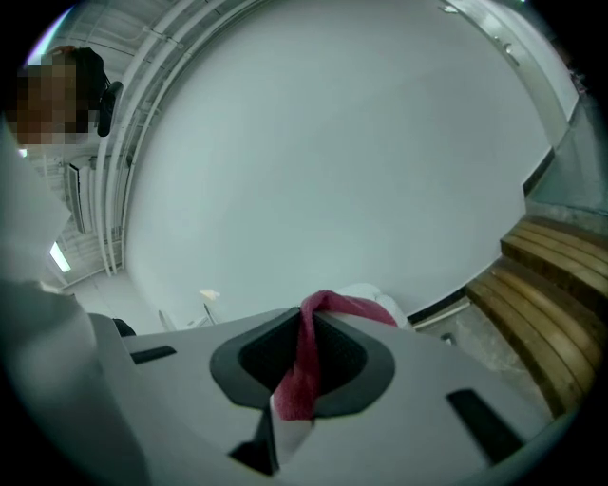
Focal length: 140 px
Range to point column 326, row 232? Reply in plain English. Somewhere near 65.9cm.
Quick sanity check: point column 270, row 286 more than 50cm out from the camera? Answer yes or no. yes
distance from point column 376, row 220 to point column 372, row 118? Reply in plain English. Roughly 45.9cm in a straight line.
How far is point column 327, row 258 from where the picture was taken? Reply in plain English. 69.2cm.
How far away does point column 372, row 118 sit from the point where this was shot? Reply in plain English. Maybe 47.1cm.
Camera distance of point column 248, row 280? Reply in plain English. Roughly 86.5cm from the viewpoint.
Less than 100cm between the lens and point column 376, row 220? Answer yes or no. yes
